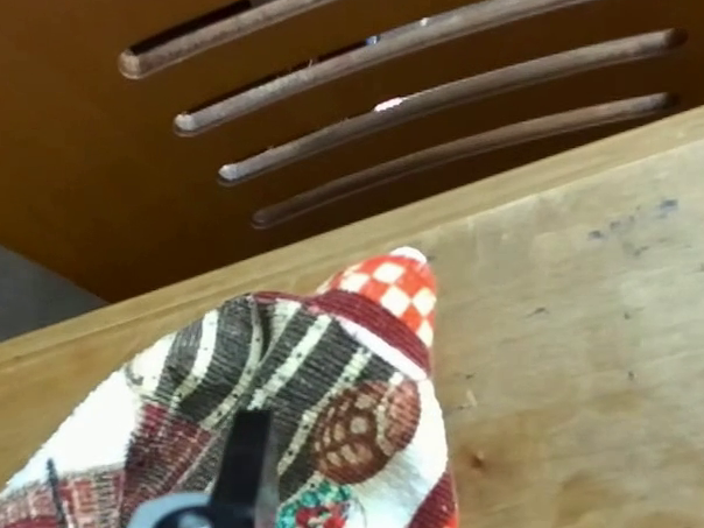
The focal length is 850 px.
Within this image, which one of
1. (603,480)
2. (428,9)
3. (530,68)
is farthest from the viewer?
(530,68)

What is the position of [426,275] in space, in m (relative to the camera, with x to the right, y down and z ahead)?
(0.021, 0.003, 0.240)

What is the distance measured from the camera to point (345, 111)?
0.371m

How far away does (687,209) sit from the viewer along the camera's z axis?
0.864 ft

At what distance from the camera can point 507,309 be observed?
0.874ft

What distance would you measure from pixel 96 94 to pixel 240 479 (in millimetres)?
240

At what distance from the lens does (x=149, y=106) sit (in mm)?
345

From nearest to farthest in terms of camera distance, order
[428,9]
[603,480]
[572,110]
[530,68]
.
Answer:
[603,480] < [428,9] < [530,68] < [572,110]

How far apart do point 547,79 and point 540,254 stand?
127 millimetres

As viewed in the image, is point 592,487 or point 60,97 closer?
point 592,487

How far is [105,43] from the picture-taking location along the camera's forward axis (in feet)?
1.033

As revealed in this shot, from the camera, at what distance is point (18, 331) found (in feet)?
3.754

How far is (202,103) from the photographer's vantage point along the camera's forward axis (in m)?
0.352

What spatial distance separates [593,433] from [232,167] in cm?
21.1

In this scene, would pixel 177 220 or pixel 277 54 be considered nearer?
pixel 277 54

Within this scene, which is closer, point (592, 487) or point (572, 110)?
point (592, 487)

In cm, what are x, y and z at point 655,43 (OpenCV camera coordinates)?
(12.7, -9.1, 36.5)

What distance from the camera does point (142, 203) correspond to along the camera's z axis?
392 millimetres

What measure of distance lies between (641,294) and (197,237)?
9.15 inches

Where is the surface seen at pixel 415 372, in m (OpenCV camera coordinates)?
(0.017, 0.029, 0.228)

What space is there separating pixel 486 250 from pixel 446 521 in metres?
0.091

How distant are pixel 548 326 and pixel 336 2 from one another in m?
0.144

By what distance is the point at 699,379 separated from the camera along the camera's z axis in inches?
9.85
